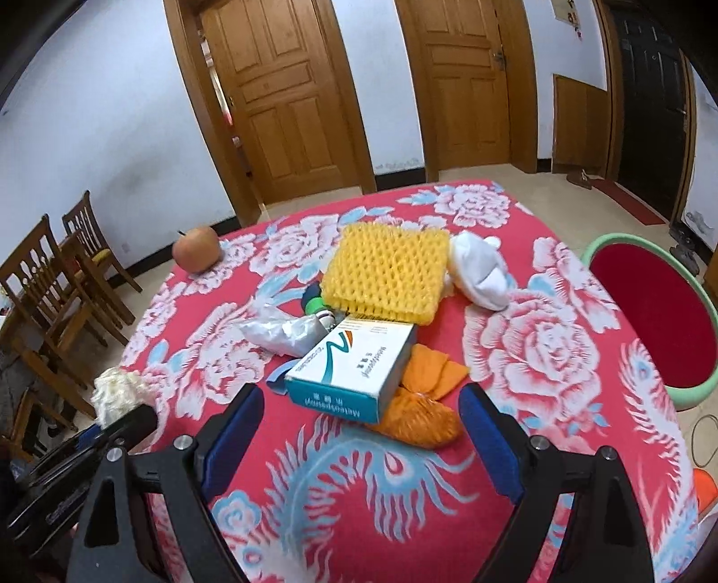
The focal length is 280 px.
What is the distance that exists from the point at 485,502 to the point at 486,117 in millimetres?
2365

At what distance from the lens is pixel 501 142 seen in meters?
1.735

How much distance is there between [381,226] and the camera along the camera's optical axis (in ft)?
0.682

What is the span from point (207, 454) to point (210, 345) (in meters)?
0.198

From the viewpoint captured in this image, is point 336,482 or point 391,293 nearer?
point 336,482

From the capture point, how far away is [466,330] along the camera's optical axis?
0.193m

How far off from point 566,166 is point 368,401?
263.3cm

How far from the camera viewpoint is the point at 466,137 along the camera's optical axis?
1694 millimetres

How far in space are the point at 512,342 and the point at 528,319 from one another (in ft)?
0.093

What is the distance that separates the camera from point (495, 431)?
0.078 metres

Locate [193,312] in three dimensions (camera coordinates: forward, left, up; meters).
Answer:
(0.285, 0.198, -0.001)

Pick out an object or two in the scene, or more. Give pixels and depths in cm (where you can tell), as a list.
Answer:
- teal-and-white cardboard box (355, 372): 12.9 cm
- crumpled silver-white plastic wrapper (283, 334): 18.5 cm
- yellow foam fruit net (388, 274)
- whole russet apple (196, 254): 31.9 cm
- scrunched orange net bag (422, 404)

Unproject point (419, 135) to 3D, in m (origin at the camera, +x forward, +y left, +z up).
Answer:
(1.493, -0.386, 1.141)

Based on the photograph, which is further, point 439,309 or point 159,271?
point 159,271

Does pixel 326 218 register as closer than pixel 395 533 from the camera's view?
No

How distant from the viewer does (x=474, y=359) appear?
175 millimetres

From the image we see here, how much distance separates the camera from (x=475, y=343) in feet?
0.602

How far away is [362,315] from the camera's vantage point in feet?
0.611
